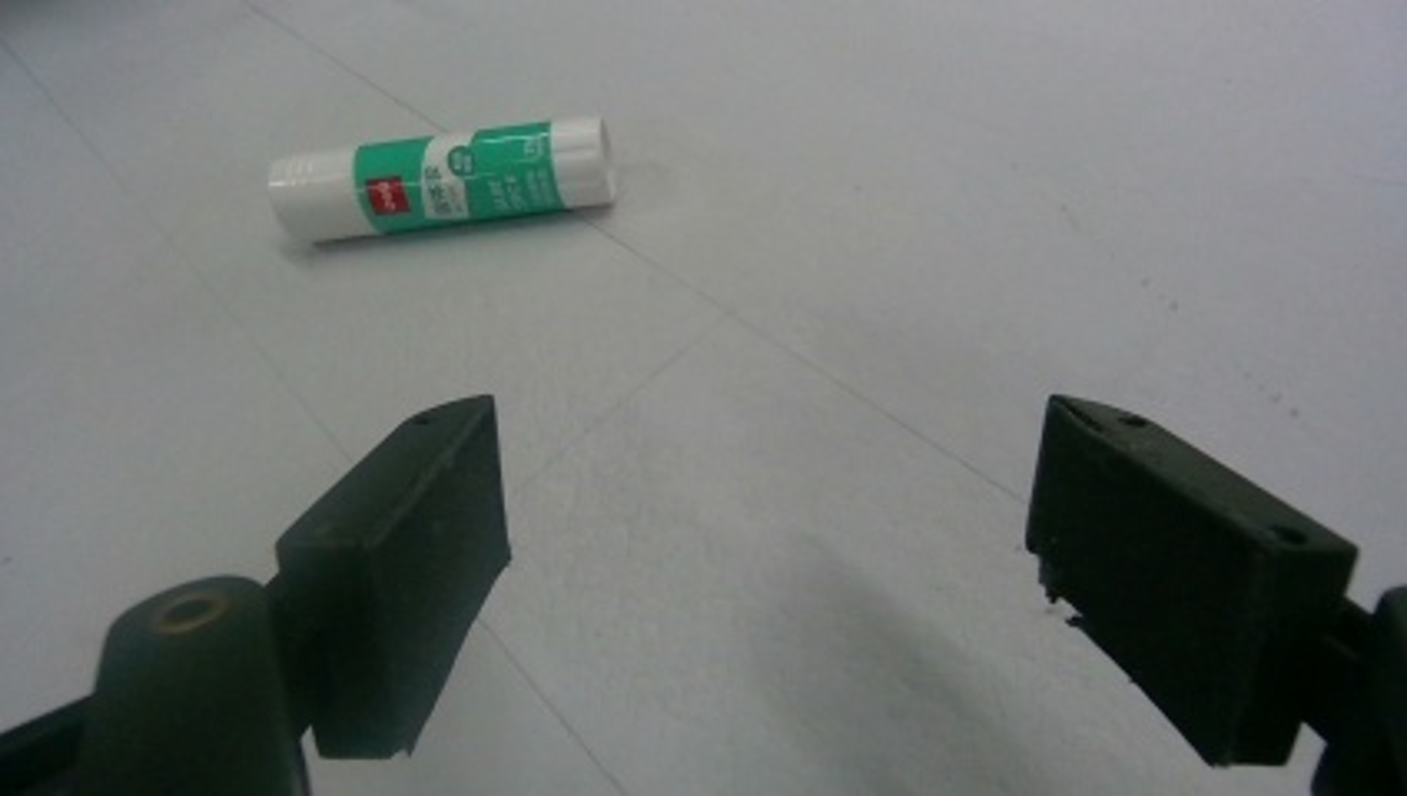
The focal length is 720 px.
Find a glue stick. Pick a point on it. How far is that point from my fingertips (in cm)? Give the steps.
Where the fingertips would meet: pixel (759, 439), depth: about 11.2 cm
Glue stick: pixel (416, 184), depth: about 20.2 cm
Forward = object depth - fingertip depth = 20.2 - 11.2 = 9.0 cm
Right of the fingertips: about -8.9 cm
Down from the fingertips: about -6.6 cm
Straight-line distance = sqrt(forward^2 + right^2 + down^2) = sqrt(9.0^2 + (-8.9)^2 + (-6.6)^2) = 14.3 cm
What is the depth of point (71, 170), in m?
0.263
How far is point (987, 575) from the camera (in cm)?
14.0
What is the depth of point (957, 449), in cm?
15.7
